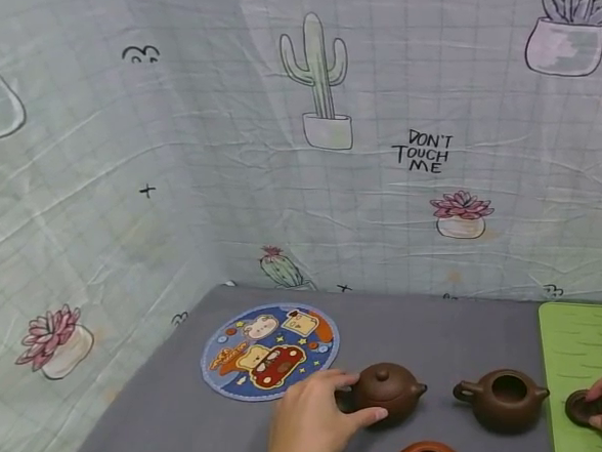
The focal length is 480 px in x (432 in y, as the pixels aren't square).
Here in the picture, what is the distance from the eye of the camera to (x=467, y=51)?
49.5cm

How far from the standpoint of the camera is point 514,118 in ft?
1.696

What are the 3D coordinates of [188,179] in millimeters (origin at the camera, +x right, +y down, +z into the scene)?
(-141, -64, 704)

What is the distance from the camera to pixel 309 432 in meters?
0.431

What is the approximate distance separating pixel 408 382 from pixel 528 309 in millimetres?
284

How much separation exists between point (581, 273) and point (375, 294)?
1.048ft

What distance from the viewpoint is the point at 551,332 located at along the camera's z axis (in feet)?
1.923

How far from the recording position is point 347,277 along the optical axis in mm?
751

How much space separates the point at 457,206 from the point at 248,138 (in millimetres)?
276

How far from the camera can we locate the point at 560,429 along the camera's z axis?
1.528ft

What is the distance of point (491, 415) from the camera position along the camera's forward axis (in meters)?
0.484

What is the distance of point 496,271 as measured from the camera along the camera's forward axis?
2.171 feet

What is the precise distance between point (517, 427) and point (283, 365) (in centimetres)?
31.2

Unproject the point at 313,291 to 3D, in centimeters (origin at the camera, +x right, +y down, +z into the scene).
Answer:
(2.0, 11.9, 79.9)

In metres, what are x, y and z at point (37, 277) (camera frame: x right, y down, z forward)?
(-0.244, 0.058, 0.538)

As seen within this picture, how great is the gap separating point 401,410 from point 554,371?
207 mm

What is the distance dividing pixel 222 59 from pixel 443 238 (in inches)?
13.99

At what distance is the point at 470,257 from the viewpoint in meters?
0.659
